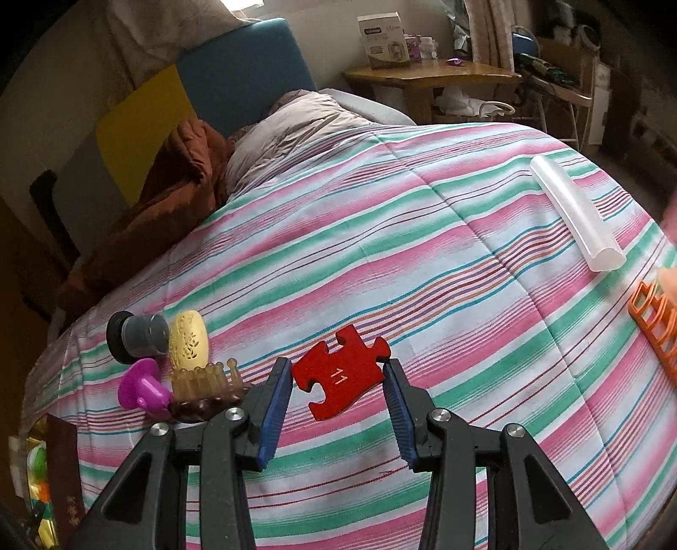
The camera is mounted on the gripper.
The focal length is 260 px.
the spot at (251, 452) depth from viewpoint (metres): 0.064
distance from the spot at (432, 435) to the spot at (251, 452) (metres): 0.056
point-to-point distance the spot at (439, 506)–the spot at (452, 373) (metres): 0.127
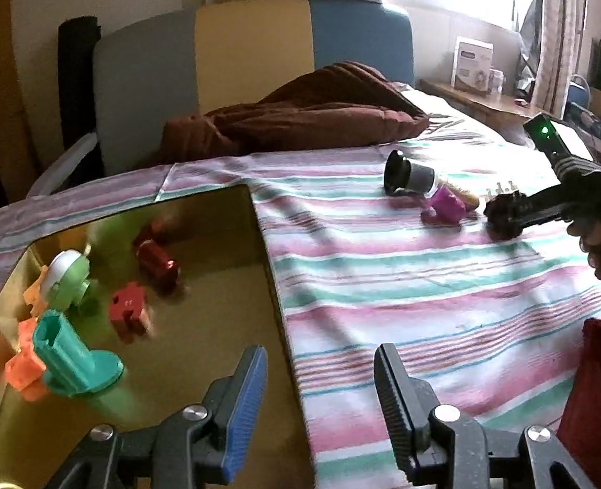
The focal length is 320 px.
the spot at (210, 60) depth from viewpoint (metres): 0.866
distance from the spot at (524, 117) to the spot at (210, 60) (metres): 1.100
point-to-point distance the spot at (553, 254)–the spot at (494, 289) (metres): 0.139
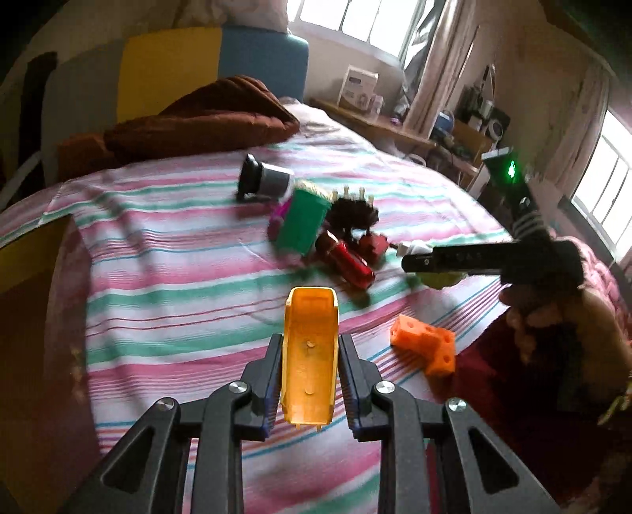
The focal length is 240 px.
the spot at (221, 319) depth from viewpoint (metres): 0.177
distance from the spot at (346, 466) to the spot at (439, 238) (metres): 0.365
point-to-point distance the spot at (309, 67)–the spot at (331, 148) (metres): 0.893
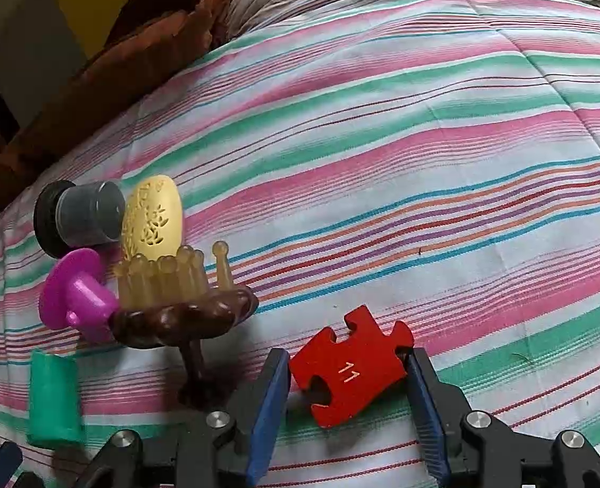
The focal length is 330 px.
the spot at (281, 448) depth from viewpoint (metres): 0.124
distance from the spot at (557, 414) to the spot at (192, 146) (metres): 0.278
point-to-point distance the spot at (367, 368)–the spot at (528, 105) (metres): 0.192
